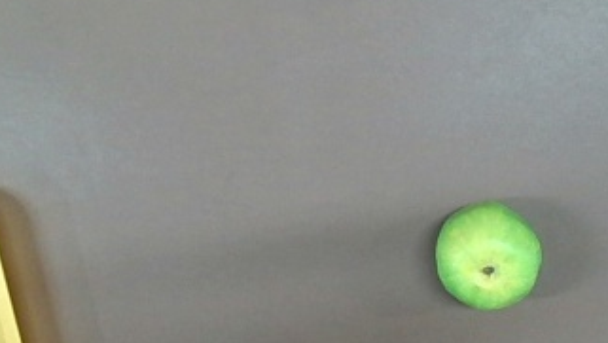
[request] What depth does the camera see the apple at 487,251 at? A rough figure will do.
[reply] 52 cm.
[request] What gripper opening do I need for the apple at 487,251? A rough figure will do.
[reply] 7 cm.
